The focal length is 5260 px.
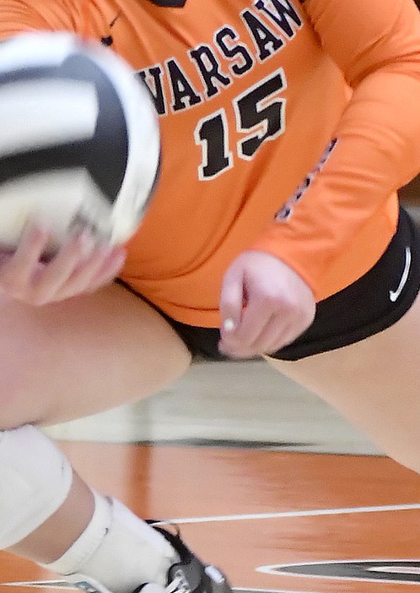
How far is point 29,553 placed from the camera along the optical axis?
200 inches

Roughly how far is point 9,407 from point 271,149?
1.58 feet

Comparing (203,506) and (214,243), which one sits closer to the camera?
(214,243)

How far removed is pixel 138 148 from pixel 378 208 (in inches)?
22.2

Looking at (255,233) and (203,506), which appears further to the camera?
(203,506)

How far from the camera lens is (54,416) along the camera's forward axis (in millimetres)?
5178

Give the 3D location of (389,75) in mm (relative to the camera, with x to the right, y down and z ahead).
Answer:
(176, -217, 5166)

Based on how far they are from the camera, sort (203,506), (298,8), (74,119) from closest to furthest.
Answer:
(74,119)
(298,8)
(203,506)

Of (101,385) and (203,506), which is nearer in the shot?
(101,385)

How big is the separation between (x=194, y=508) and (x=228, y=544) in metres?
0.62

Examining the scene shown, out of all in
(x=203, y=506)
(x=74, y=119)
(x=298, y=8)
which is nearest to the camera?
(x=74, y=119)

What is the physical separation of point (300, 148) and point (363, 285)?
156mm

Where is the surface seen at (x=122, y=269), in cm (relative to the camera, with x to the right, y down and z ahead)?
(-9, -3, 535)

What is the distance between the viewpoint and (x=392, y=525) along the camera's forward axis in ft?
24.4

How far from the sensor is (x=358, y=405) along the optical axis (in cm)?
551

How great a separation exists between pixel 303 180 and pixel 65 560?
0.56 meters

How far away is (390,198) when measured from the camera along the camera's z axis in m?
5.51

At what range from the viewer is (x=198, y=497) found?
7.94 m

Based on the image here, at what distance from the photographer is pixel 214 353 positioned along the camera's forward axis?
5496mm

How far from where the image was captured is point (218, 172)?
527 cm

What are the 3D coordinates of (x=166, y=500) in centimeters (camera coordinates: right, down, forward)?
(-6, 30, 787)

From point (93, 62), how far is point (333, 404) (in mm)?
1023

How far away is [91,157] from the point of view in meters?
4.53
